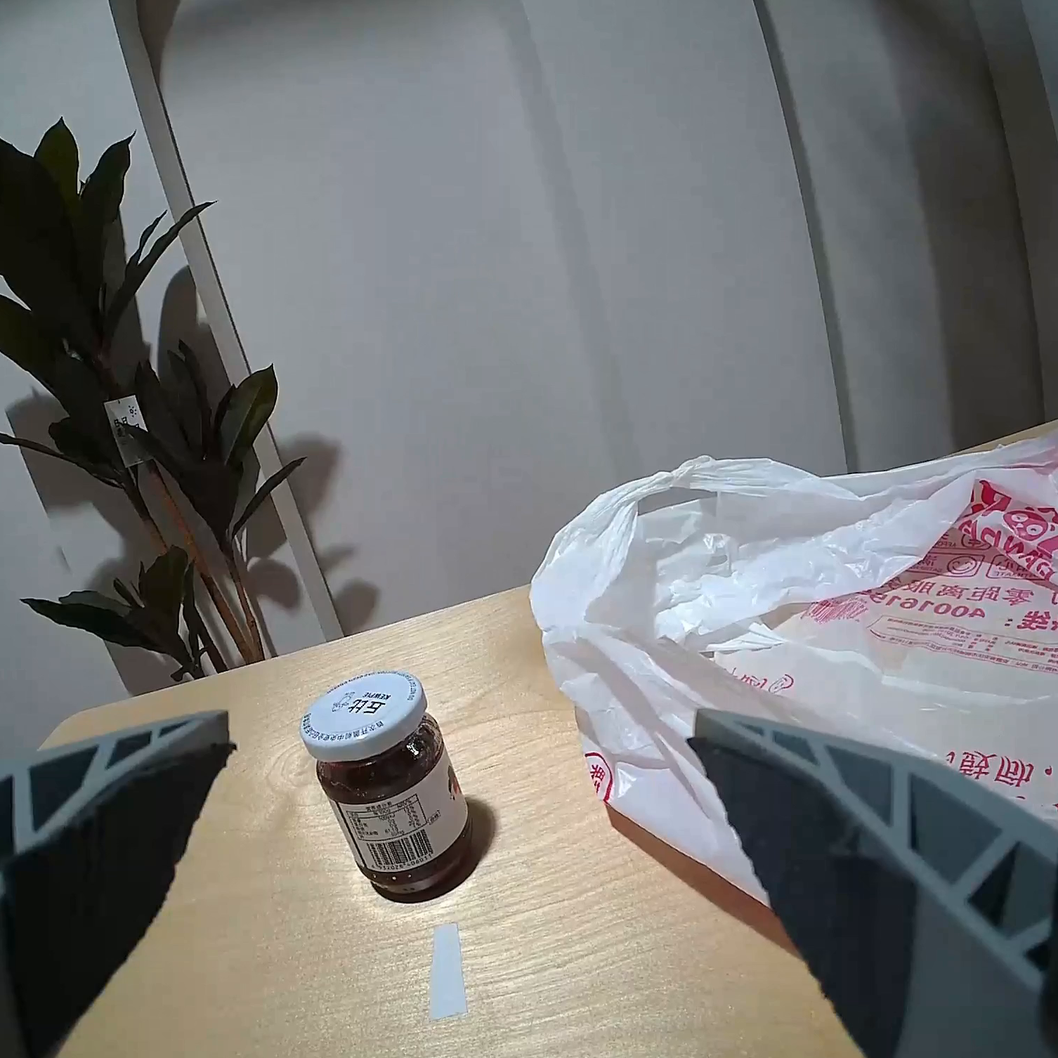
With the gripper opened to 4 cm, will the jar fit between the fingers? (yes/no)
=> no
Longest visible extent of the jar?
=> 10.3 cm
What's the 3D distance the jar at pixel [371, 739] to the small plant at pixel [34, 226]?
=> 117.9 cm
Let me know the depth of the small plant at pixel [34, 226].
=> 103.2 cm
